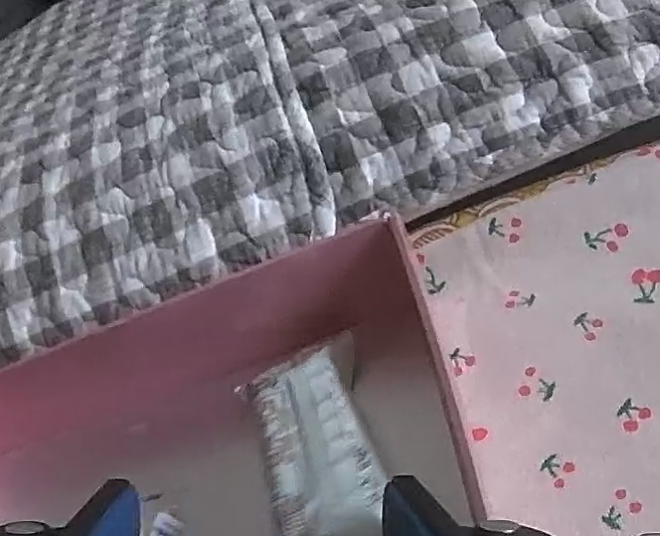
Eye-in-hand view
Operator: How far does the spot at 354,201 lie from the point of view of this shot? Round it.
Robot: 30 cm
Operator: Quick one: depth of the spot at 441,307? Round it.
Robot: 28 cm
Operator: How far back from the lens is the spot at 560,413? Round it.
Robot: 23 cm
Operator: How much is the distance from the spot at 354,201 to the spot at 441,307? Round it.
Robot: 6 cm
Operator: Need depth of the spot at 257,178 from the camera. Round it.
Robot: 31 cm
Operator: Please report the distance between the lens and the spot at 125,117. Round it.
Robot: 35 cm
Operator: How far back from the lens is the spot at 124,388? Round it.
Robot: 30 cm
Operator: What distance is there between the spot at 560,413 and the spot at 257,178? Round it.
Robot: 15 cm
